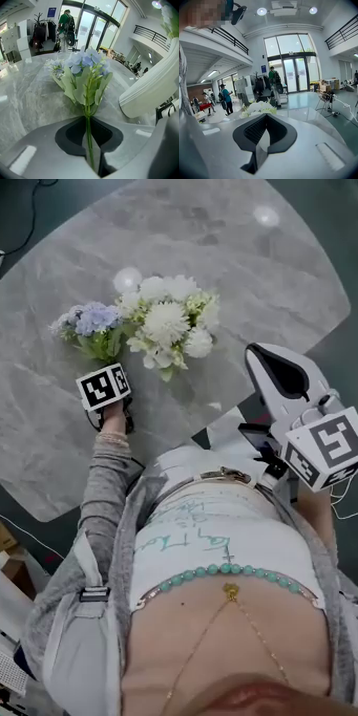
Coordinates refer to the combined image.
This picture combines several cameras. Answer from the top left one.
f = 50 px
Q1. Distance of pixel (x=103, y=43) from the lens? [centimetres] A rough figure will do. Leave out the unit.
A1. 276

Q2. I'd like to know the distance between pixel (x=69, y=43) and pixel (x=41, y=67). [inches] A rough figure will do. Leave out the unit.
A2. 63

